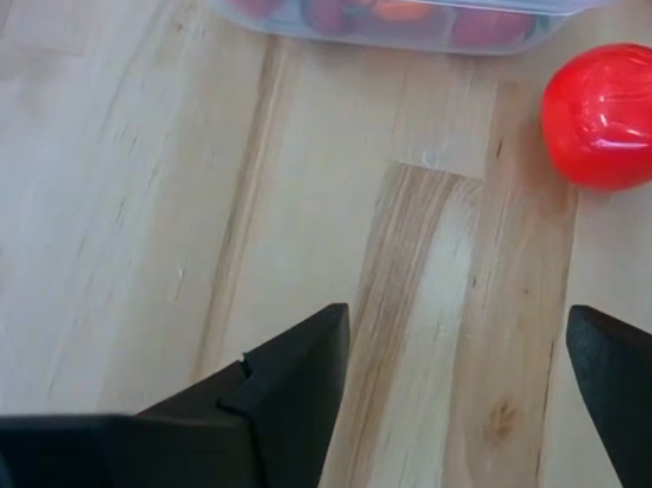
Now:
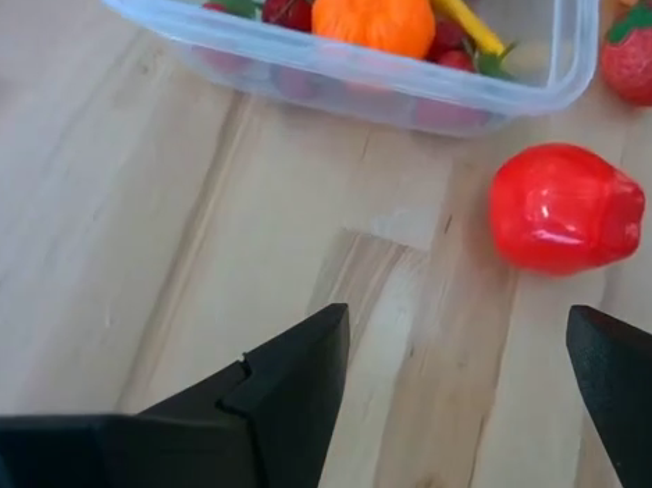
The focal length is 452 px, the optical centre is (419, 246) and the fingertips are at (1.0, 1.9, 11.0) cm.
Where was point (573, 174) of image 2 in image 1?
[632, 72]
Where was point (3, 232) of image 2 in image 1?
[74, 198]
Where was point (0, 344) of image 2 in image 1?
[90, 300]
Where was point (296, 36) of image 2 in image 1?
out of view
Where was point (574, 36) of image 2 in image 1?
out of view
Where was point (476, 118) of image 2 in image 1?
[519, 29]
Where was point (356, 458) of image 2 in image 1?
[429, 389]
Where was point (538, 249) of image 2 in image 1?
[599, 160]
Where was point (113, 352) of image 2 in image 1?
[189, 303]
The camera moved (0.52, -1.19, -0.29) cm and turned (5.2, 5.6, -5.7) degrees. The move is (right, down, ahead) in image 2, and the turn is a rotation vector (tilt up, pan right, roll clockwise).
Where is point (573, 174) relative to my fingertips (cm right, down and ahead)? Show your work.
Match in image 1: (632, 72)
Lens distortion: small
Corrected for the turn = (632, 72) rotated by (-5.2, -5.6, 5.7) degrees = (588, 142)
Disparity in y = 142 - 174 = -32 px
Pixels from centre = 142 - 246 = -104 px
Depth = (focal length * move down - pixels from centre * move ahead) / disparity = (452 * (-1.19) - (-104) * (-0.29)) / (-32) = (-537.88 - 30.16) / (-32) = -568.04 / (-32) = 17.8 cm
Right of the camera = (x - centre x) * depth / focal length = (573 - 419) * 17.8 / 452 = 6.1 cm
Down from the camera = (y - centre y) * depth / focal length = (174 - 246) * 17.8 / 452 = -2.8 cm
Offset = (right, down, depth) - fingertips = (6.1, -2.8, 17.8) - (1.0, 1.9, 11.0) = (5.1, -4.7, 6.8) cm
Between the fingers? no
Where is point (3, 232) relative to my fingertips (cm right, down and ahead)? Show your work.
Match in image 1: (74, 198)
Lens distortion: small
Corrected for the turn = (74, 198) rotated by (-5.2, -5.6, 5.7) degrees = (7, 198)
Disparity in y = 198 - 232 = -34 px
Pixels from centre = 198 - 246 = -48 px
Depth = (focal length * move down - pixels from centre * move ahead) / disparity = (452 * (-1.19) - (-48) * (-0.29)) / (-34) = (-537.88 - 13.92) / (-34) = -551.8 / (-34) = 16.2 cm
Right of the camera: about -15.1 cm
Down from the camera: about -0.5 cm
Offset = (right, down, depth) - fingertips = (-15.1, -0.5, 16.2) - (1.0, 1.9, 11.0) = (-16.1, -2.4, 5.2) cm
Between the fingers? no
